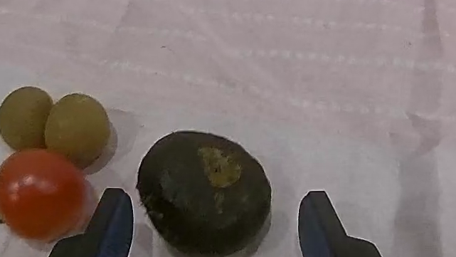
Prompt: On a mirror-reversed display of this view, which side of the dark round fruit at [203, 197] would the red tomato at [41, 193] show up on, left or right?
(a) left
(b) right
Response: b

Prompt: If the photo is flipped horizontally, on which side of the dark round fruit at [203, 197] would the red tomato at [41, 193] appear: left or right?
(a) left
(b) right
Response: b

